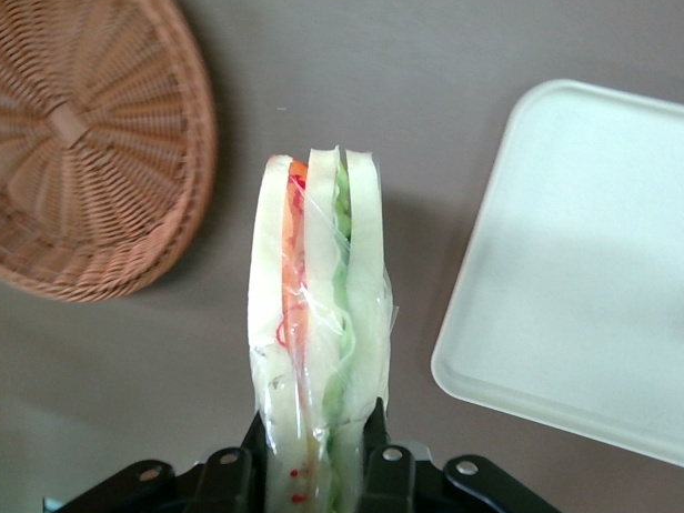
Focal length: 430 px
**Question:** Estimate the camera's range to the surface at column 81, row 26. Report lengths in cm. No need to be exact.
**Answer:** Approximately 34 cm

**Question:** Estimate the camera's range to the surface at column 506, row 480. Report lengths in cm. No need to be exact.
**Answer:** Approximately 10 cm

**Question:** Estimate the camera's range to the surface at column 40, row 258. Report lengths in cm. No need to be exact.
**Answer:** Approximately 39 cm

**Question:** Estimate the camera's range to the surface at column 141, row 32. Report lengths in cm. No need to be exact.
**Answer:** Approximately 34 cm

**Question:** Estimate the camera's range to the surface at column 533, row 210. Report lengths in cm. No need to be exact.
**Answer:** Approximately 33 cm

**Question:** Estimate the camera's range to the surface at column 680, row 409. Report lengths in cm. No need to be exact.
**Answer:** Approximately 35 cm

